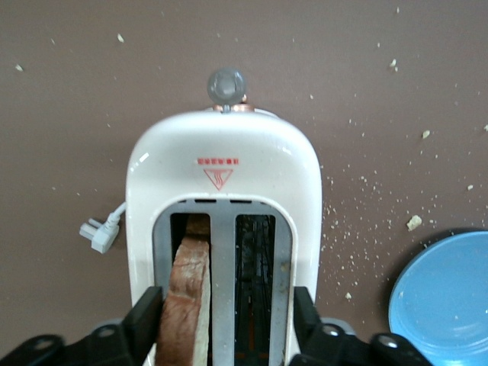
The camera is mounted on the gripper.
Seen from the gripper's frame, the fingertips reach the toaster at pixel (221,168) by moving 4 mm left, 71 mm up and 14 mm forward.
